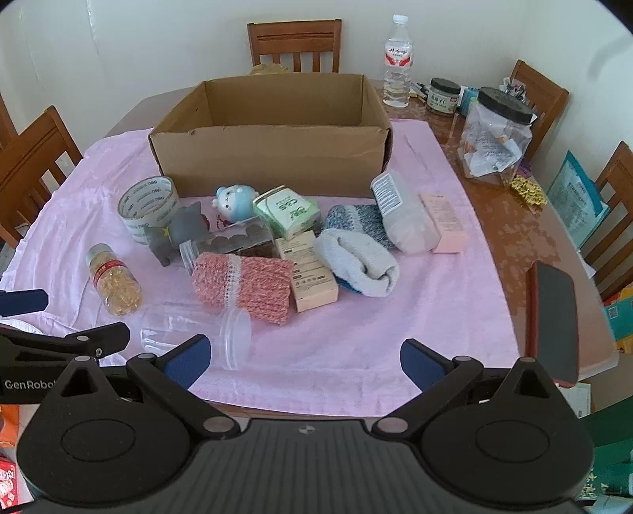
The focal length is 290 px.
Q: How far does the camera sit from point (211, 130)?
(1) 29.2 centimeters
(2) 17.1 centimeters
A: (1)
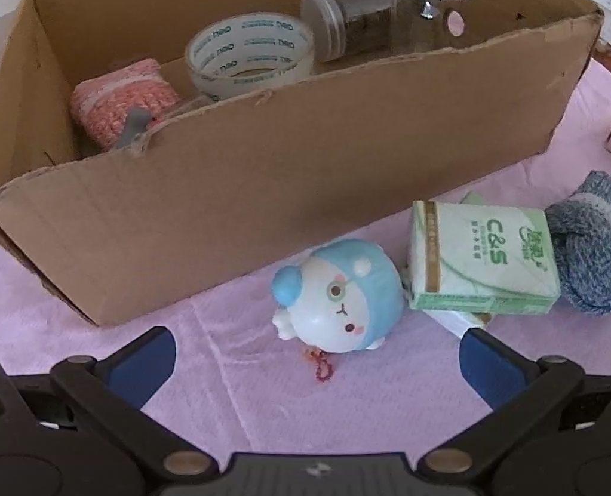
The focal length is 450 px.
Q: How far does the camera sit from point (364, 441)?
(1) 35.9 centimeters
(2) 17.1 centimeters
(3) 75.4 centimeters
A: (2)
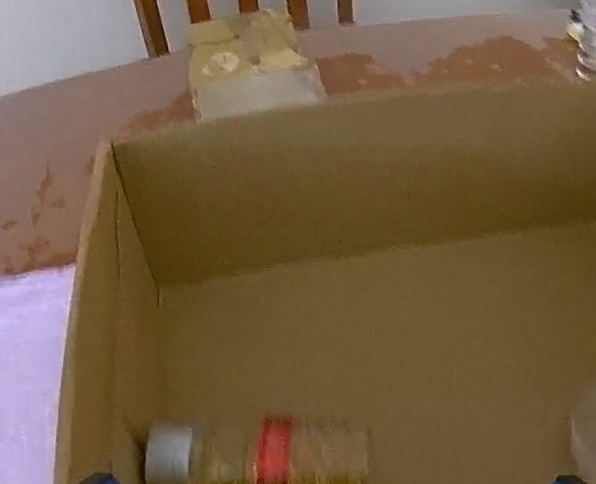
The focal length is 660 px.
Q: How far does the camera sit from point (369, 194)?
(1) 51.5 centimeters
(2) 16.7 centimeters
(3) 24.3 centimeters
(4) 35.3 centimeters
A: (4)
